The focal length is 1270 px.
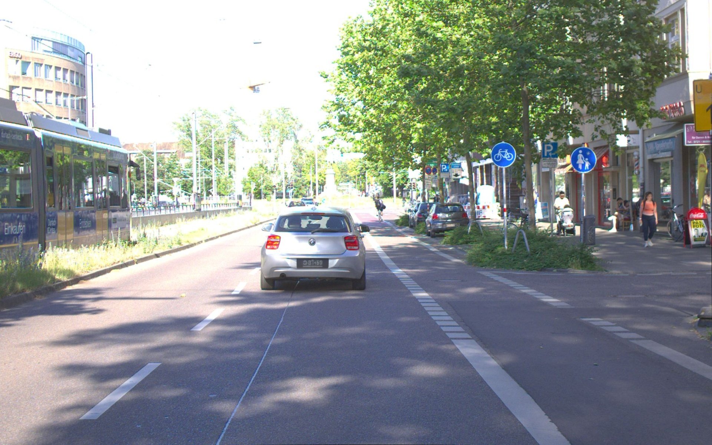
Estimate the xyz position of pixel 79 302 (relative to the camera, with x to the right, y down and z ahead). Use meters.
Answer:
(-4.13, 1.27, 19.17)

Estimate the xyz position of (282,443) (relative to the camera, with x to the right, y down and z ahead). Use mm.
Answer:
(-443, 1391, 7883)

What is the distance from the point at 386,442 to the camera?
7.90 m

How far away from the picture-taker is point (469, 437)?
26.6ft

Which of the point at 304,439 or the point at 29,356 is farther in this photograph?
the point at 29,356

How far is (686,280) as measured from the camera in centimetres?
2451

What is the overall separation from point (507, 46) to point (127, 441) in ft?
77.0

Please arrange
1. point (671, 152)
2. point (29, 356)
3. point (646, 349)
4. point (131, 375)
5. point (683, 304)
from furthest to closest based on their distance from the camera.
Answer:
point (671, 152), point (683, 304), point (646, 349), point (29, 356), point (131, 375)

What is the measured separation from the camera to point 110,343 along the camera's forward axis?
1339 centimetres

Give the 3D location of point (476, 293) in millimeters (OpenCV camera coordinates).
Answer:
(2076, 1262, 21501)

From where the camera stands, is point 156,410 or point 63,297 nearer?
point 156,410

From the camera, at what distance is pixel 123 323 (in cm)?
1567

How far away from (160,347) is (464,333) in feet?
11.9

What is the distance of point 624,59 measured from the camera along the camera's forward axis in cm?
3277

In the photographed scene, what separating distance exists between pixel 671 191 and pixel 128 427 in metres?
38.4

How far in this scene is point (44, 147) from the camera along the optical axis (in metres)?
26.3

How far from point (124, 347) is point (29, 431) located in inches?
190

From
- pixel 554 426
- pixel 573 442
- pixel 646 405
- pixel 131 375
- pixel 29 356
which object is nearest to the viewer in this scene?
pixel 573 442

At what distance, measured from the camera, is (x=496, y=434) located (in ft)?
26.6

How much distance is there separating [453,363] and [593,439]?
3.89 metres

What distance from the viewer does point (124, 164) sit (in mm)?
34495

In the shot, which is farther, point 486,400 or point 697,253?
point 697,253

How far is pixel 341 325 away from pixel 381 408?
639cm
